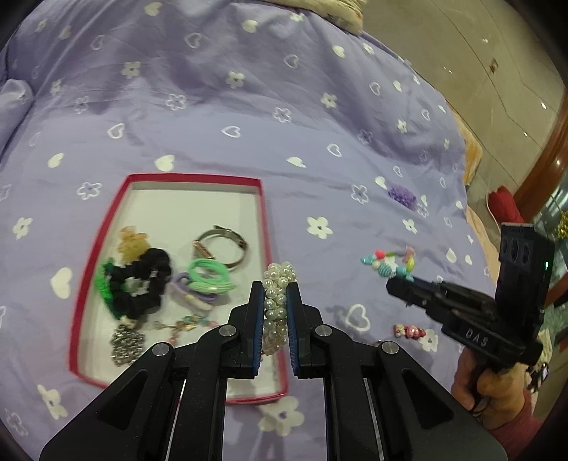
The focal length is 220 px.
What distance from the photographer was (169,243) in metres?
0.254

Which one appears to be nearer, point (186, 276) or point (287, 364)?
point (287, 364)

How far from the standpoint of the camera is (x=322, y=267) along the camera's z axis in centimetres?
29.1

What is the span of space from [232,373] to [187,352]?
0.063ft

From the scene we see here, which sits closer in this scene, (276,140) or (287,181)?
(287,181)

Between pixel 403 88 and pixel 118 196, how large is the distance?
0.804 m

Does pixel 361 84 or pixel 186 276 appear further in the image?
pixel 361 84

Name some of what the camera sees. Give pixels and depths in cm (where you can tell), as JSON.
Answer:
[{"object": "black scrunchie", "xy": [140, 283], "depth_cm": 21.1}, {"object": "metal bangle", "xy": [223, 246]}, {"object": "white pearl bracelet", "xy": [278, 301]}, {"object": "pink hair clip", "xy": [408, 331], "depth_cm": 24.3}, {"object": "purple pompom", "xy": [402, 194], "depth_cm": 44.8}, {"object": "red-rimmed white tray", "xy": [264, 220], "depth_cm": 27.8}]

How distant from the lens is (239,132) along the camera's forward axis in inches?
15.96

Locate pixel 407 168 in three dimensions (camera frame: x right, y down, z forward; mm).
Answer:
(427, -209, 589)

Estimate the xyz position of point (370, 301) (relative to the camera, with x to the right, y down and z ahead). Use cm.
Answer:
(13.4, 9.5, 27.4)

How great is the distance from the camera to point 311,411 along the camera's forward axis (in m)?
0.156

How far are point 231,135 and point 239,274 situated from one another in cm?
28.5

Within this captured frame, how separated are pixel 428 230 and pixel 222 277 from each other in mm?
478

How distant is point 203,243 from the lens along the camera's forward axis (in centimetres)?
26.5

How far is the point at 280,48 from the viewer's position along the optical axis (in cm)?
38.8

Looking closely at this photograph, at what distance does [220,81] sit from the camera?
0.387m

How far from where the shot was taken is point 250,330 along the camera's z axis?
0.270 ft
